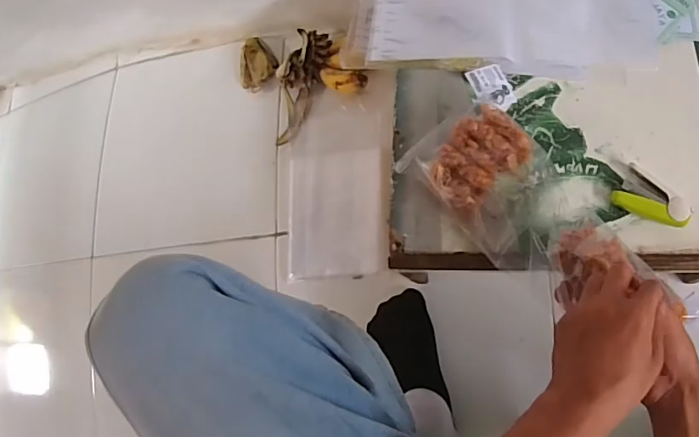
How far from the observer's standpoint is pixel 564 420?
30.4 centimetres

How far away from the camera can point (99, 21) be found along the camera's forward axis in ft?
2.98

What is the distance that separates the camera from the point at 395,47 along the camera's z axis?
0.59 m

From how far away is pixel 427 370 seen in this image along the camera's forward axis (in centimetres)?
65.7

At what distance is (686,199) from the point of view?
1.544 ft

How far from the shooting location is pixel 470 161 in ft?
1.70

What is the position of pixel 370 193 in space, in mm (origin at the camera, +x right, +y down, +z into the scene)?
(31, -37, 767)

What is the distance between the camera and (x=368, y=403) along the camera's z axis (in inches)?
15.21

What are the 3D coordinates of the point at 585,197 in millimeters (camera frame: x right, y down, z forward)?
(250, -25, 516)

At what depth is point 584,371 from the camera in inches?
12.27

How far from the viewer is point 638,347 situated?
31.2 cm
